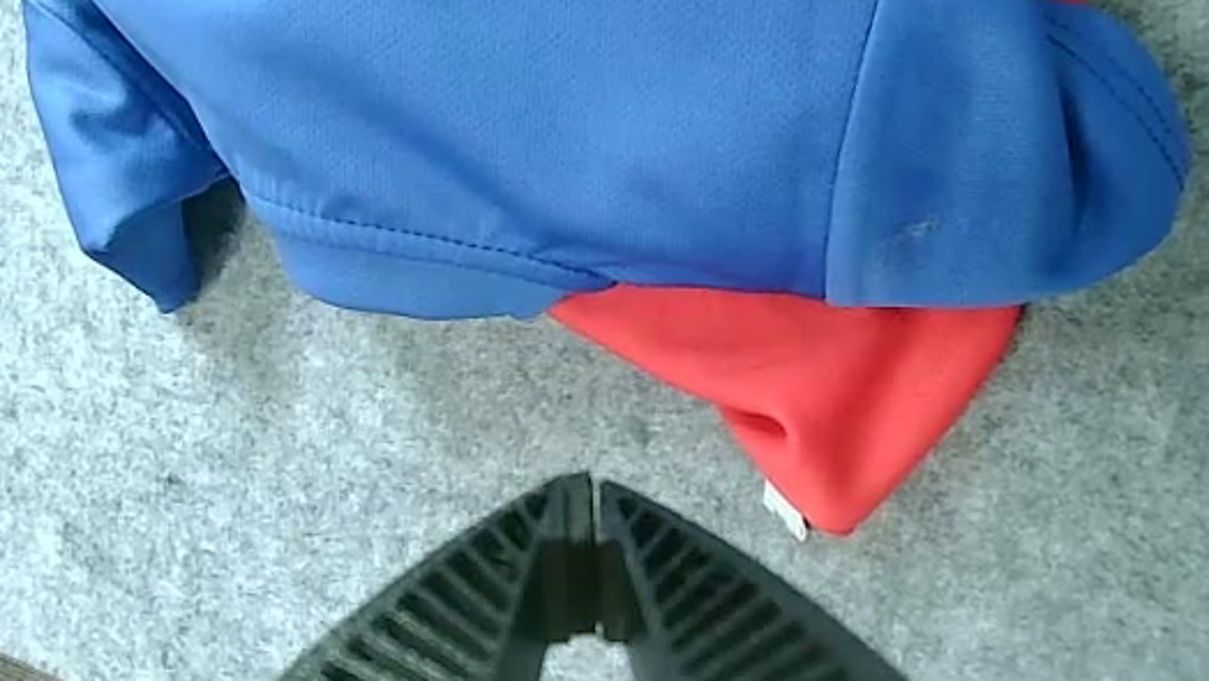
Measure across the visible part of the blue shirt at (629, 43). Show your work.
True span ~ 26.8 cm
Opposite edges: (31, 43), (1140, 43)
Span in the image = 1140 - 31 = 1109 px
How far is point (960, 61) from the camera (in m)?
0.188
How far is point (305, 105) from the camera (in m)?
0.219
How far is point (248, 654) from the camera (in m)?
0.322
